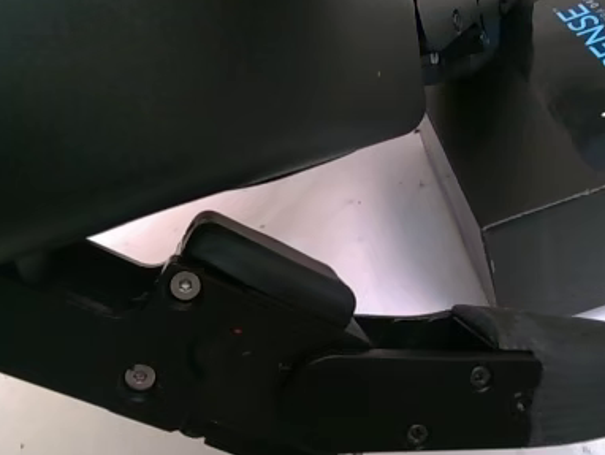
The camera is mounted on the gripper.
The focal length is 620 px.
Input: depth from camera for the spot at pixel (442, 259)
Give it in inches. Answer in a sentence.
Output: The spot at pixel (442, 259) appears at a camera distance of 6.9 in.
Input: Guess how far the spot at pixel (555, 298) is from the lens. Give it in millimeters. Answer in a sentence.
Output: The depth of the spot at pixel (555, 298) is 140 mm.
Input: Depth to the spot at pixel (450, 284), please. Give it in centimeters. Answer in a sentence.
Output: Looking through the camera, the spot at pixel (450, 284) is about 16.9 cm away.
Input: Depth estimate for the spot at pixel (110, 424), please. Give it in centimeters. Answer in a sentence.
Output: The distance from the camera to the spot at pixel (110, 424) is 17.8 cm.
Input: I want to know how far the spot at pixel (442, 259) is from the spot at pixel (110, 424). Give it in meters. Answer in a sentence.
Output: The distance from the spot at pixel (442, 259) to the spot at pixel (110, 424) is 0.105 m.
